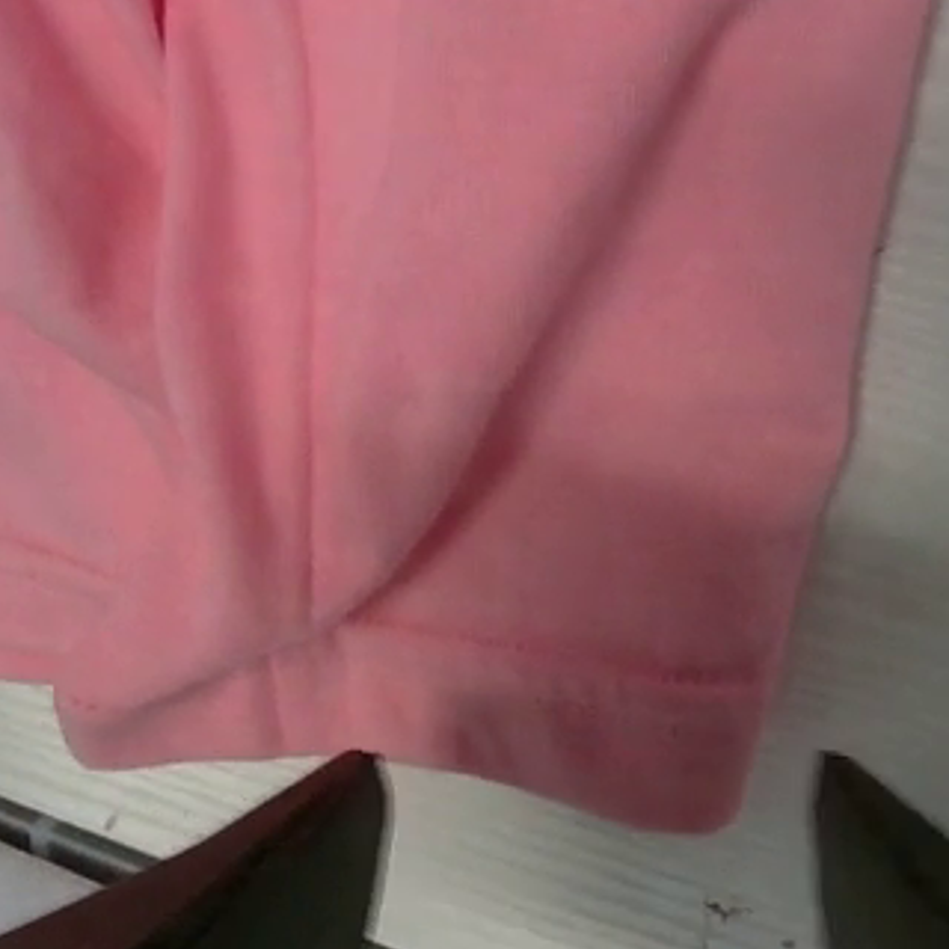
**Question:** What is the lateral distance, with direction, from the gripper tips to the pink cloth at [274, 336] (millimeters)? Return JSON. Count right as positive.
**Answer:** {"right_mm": -39}

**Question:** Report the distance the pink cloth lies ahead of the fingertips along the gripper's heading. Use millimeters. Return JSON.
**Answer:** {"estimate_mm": 37}

